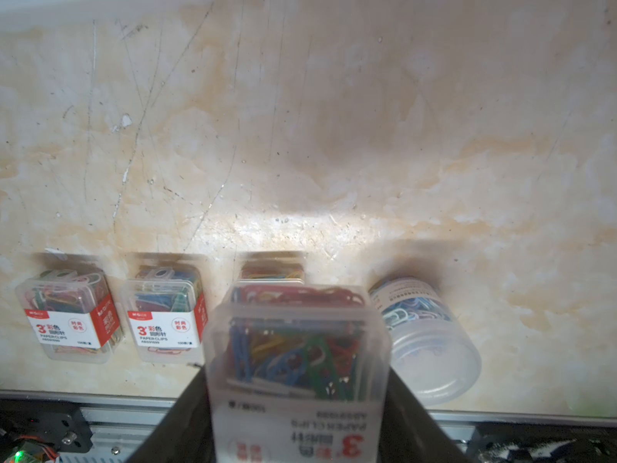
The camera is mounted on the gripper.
What's the camera-distance offset of the point at (16, 342) beyond the point at (406, 206) in mm? No need to be exact. -> Around 47 millimetres.
quick q: the point at (328, 29) farther from cam than the point at (423, 191)? -> No.
The point at (130, 139) and the point at (440, 422): which of them is farther from the lens? -> The point at (440, 422).
The point at (29, 416) is how far from the camera in mm? No need to be exact. -> Around 251 millimetres.
